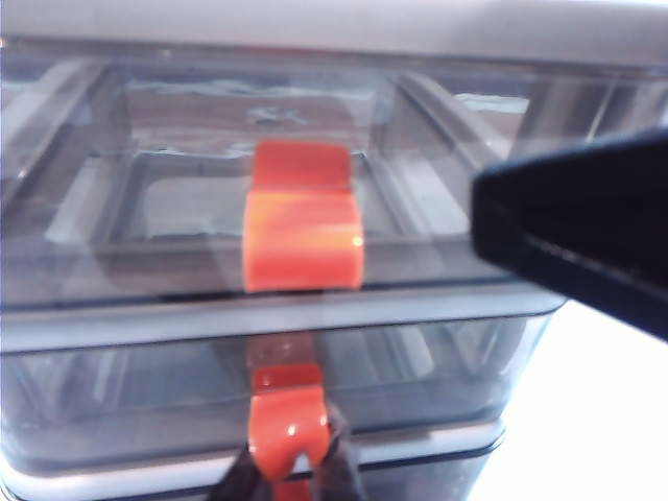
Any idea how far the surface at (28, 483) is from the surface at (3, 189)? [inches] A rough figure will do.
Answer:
3 inches
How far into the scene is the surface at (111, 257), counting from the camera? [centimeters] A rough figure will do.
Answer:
10 centimeters
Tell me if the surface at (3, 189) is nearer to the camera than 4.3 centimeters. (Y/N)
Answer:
N
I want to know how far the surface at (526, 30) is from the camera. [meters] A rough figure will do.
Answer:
0.08 meters
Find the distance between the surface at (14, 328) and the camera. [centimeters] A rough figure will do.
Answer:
10 centimeters
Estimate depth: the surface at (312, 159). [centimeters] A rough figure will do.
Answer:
9 centimeters
